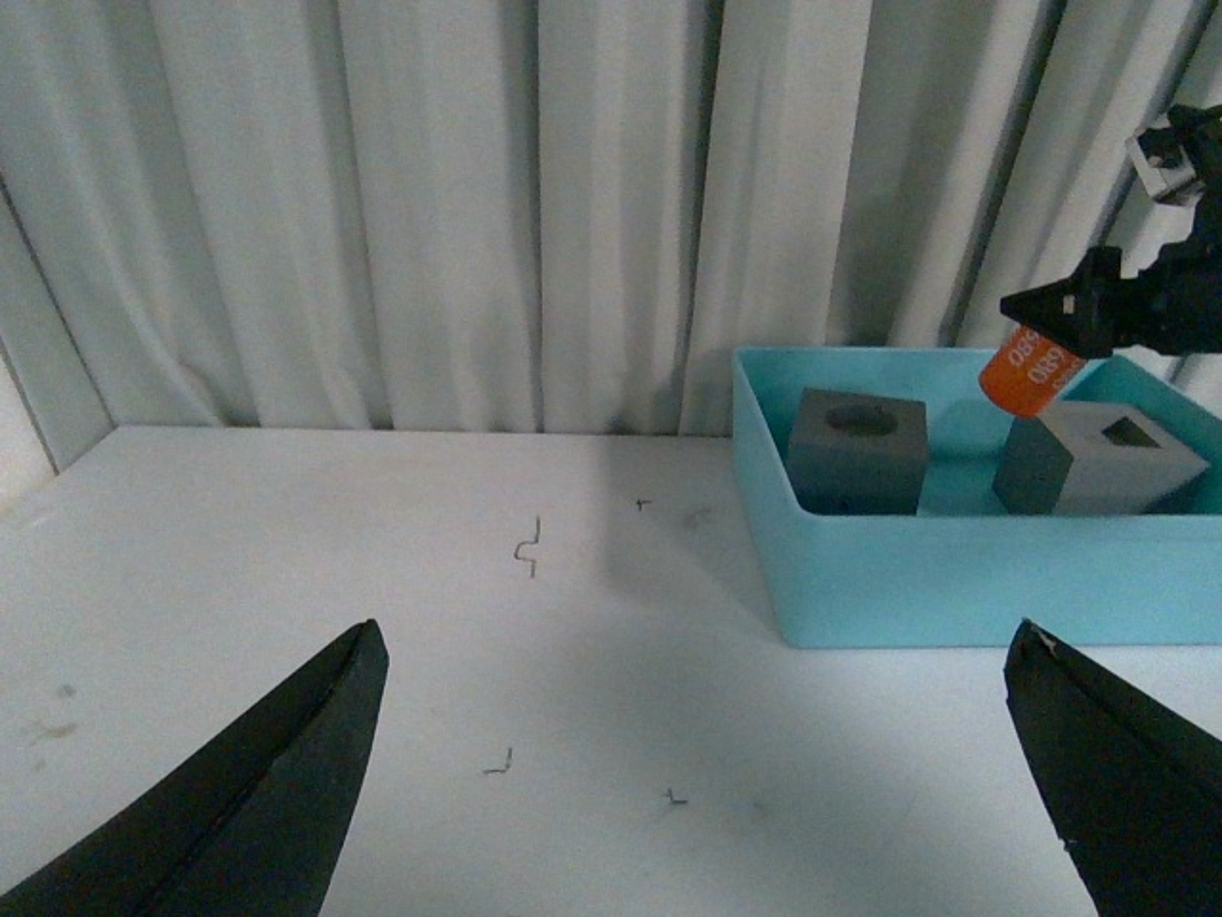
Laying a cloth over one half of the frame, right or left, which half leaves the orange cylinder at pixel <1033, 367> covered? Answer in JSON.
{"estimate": "right"}

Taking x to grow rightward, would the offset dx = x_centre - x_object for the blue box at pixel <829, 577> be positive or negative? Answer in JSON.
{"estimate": "negative"}

